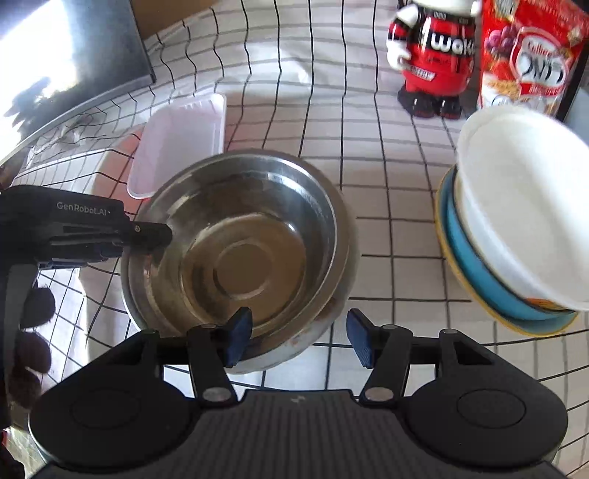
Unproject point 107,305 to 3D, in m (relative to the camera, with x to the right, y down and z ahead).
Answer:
(-0.207, 0.060, 0.240)

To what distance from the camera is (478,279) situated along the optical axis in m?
0.138

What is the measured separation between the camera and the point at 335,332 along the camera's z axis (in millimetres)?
208

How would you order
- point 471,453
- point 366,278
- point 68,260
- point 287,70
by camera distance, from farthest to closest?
point 287,70 > point 366,278 > point 68,260 > point 471,453

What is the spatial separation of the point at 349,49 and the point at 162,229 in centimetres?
35.3

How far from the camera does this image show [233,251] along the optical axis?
185mm

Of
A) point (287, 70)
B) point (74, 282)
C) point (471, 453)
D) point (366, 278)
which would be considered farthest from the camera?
point (287, 70)

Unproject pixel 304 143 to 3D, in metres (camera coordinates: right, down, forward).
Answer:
(0.007, -0.127, 0.313)

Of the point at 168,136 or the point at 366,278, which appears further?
the point at 168,136

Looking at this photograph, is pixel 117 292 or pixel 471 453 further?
pixel 117 292

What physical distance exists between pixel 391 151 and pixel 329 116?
0.331ft

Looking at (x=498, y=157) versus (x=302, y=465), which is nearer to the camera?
(x=302, y=465)

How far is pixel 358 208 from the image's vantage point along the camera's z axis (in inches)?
10.23

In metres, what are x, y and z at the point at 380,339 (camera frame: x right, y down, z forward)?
(0.029, 0.032, 0.092)

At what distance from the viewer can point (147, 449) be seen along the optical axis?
0.119 ft

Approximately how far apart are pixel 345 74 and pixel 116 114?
1.422 feet

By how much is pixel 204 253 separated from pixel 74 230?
93 mm

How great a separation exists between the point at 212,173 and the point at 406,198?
185mm

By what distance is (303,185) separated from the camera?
170mm

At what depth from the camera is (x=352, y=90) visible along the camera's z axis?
1.122ft

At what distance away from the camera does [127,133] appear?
12.76 inches

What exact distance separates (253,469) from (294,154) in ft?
1.012

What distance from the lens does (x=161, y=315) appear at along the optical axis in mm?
147
